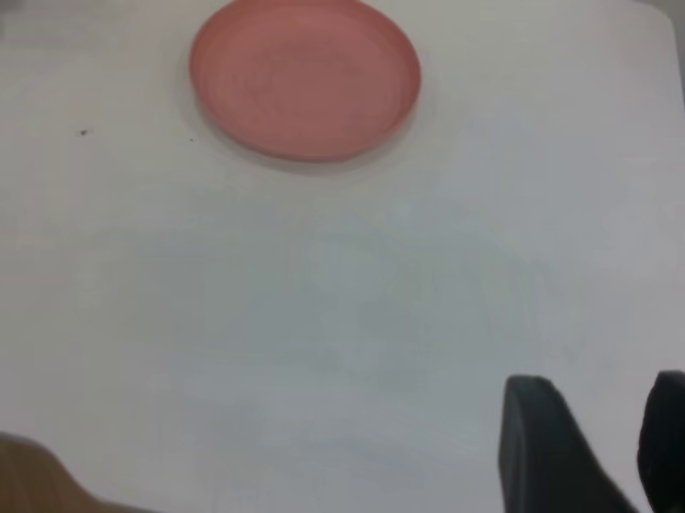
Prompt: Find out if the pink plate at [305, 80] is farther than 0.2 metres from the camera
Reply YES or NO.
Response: YES

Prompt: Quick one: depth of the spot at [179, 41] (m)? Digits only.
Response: 0.602

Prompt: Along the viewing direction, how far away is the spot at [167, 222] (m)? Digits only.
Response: 0.501

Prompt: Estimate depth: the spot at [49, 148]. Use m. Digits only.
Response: 0.528

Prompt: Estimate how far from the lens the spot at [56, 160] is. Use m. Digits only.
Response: 0.522

